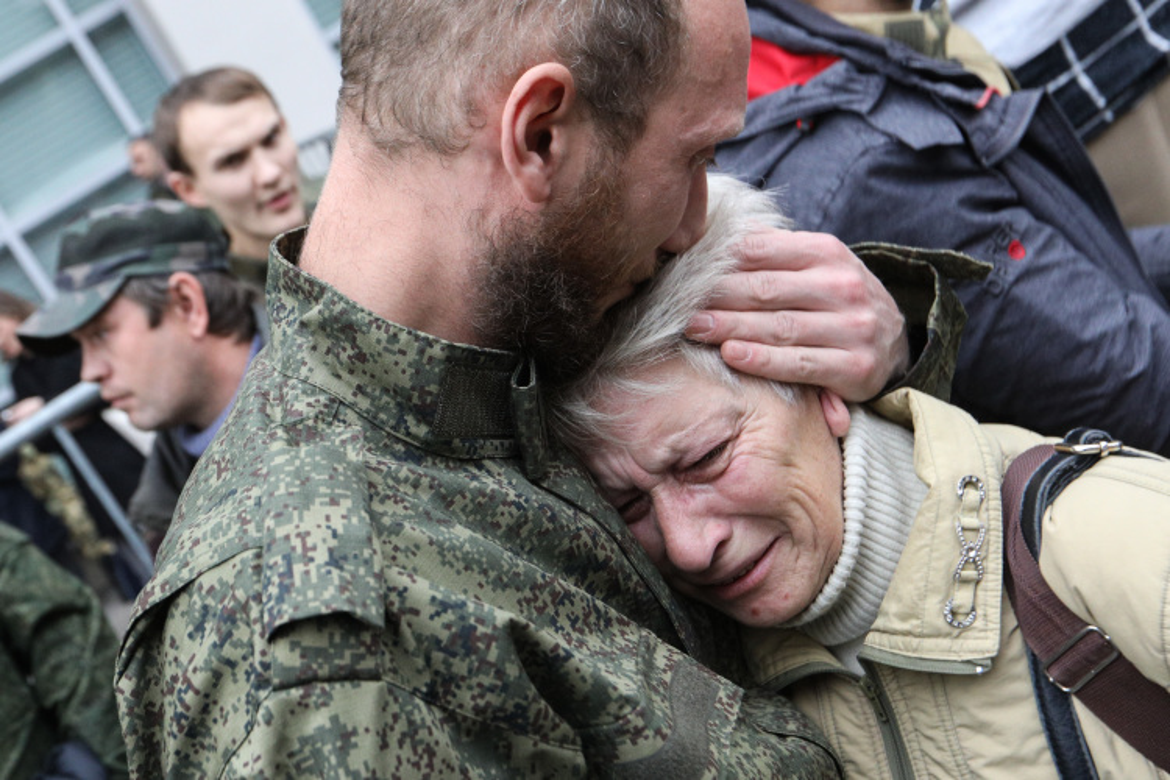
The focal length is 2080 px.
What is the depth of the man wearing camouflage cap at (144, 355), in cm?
188.6
